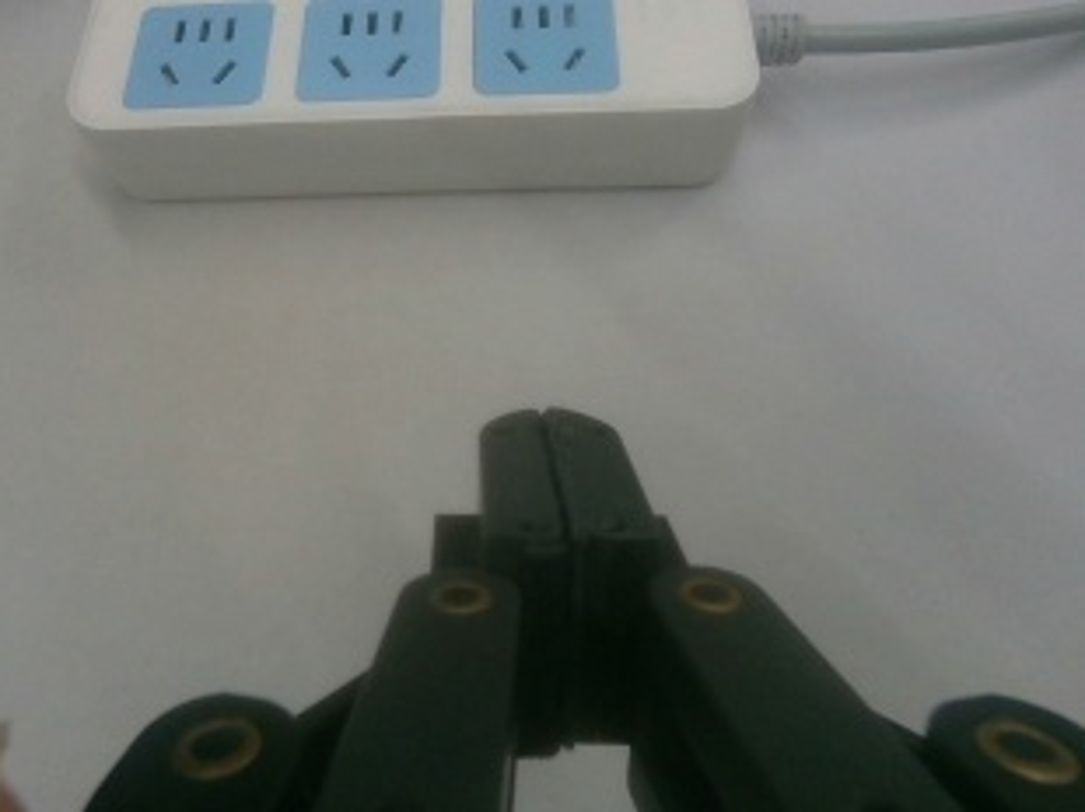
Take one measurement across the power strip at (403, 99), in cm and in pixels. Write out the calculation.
Actual size: about 16.1 cm
Endpoints: (71, 99), (750, 99)
Size in pixels = 750 - 71 = 679 px
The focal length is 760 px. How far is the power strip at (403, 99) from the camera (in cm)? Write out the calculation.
Depth = focal length * actual size / size in pixels = 760 * 16.1 / 679 = 18.0 cm
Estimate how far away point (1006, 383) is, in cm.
17.7
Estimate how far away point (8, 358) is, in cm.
18.9
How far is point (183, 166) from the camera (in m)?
0.190
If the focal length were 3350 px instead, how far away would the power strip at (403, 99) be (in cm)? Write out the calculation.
Depth = focal length * actual size / size in pixels = 3350 * 16.1 / 679 = 79.4 cm
